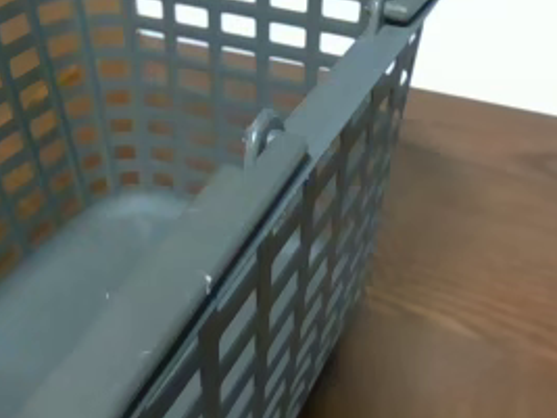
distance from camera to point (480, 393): 0.438 m
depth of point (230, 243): 0.140 m
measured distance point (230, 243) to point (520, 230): 0.476 m
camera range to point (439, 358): 0.460 m
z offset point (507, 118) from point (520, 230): 0.141 m
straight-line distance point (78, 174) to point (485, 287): 0.325 m
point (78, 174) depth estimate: 0.531 m
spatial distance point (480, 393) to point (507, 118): 0.362 m
